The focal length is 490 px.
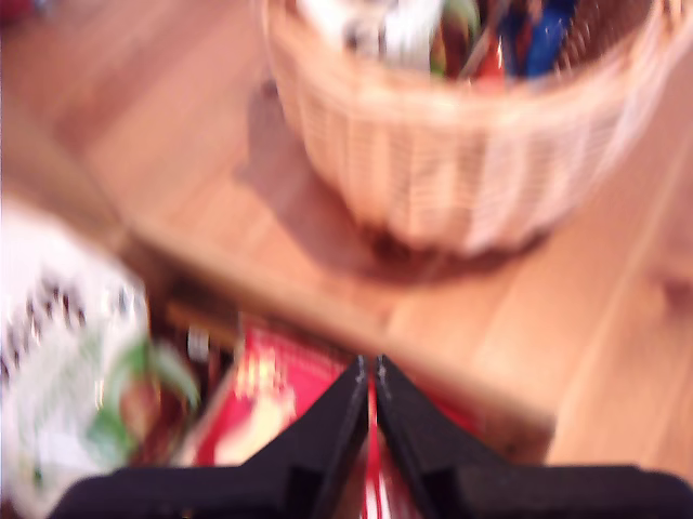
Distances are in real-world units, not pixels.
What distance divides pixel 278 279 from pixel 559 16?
205 mm

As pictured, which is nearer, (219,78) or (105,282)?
(105,282)

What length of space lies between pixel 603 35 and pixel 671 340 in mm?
157

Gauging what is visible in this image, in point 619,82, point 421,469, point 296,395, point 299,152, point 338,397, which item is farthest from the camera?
point 299,152

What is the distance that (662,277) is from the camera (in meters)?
0.268

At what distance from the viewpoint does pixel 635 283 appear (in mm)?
267

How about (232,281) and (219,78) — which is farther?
(219,78)

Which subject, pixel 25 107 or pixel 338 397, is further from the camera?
pixel 25 107

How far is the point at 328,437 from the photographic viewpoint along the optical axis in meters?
0.089

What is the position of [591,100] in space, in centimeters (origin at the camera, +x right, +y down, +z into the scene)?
(8.4, -5.9, 17.5)

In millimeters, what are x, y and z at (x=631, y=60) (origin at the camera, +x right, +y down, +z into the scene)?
(100, -74, 176)

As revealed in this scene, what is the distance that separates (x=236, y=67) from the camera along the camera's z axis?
35.6 cm

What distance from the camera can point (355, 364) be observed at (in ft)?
0.407

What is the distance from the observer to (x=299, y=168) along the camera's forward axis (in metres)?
0.316

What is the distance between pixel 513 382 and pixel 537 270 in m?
0.065

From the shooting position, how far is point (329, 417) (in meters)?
0.096

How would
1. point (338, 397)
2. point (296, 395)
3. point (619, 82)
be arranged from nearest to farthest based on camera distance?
point (338, 397) → point (619, 82) → point (296, 395)

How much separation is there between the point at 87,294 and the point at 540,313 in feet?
0.724

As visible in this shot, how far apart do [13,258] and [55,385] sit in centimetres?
5.8

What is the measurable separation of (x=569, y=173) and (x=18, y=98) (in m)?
0.379

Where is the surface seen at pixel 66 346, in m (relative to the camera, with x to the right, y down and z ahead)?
(-0.115, 0.033, 0.197)

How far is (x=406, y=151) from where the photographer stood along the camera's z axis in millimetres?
199

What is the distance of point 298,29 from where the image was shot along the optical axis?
0.199 meters
